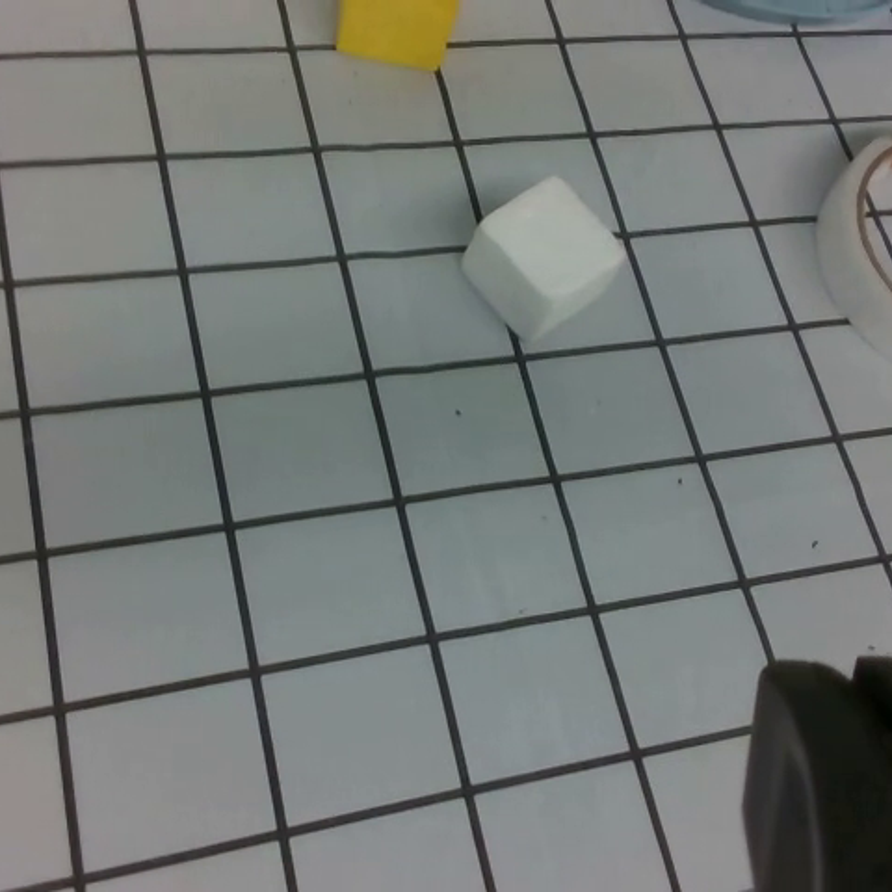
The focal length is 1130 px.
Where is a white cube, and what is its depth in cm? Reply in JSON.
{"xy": [545, 257], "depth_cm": 35.5}
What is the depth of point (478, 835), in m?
0.310
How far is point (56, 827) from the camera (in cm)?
28.8
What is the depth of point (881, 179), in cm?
43.9
